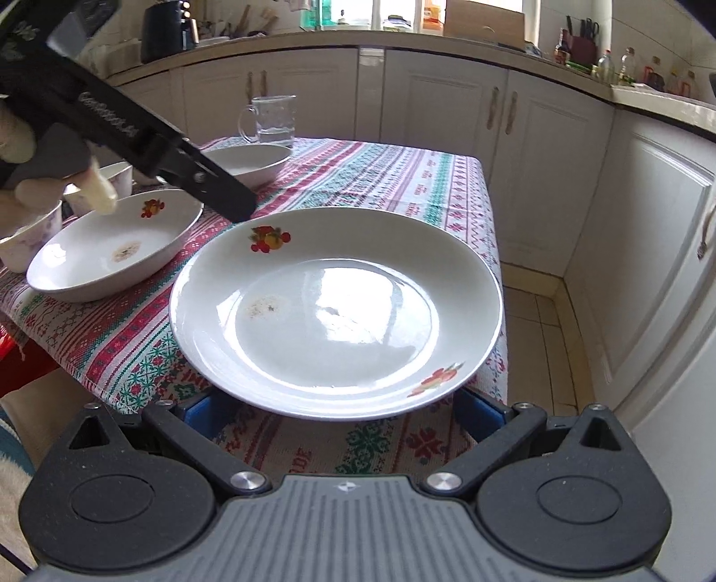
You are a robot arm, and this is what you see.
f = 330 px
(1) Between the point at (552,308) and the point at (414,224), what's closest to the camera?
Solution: The point at (414,224).
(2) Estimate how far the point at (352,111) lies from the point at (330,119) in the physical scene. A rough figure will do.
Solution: 9 cm.
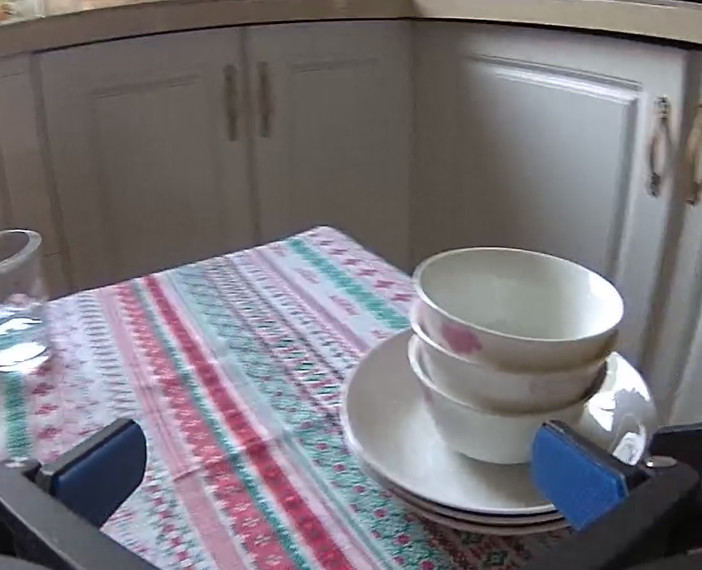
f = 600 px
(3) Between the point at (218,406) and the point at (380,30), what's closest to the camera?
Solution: The point at (218,406).
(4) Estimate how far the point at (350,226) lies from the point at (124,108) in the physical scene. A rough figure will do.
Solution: 55 cm.
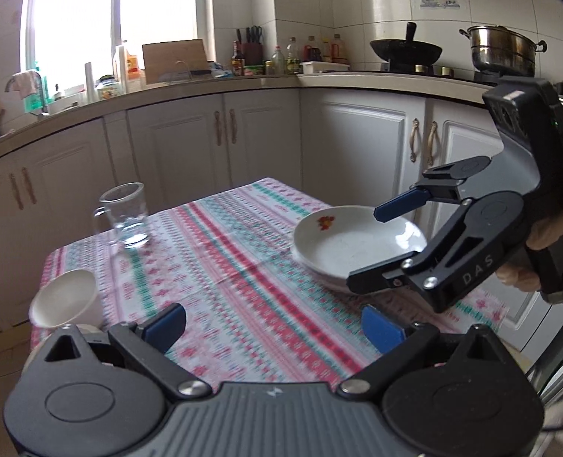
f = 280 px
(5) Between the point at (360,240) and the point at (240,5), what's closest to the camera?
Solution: The point at (360,240).
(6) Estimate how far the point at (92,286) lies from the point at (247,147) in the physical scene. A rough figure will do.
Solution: 96 cm.
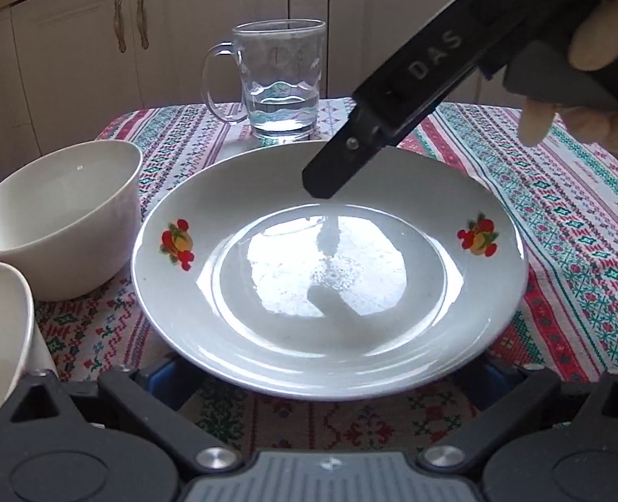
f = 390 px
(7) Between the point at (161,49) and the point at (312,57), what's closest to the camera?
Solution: The point at (312,57).
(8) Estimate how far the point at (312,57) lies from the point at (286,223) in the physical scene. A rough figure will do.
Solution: 17 cm.
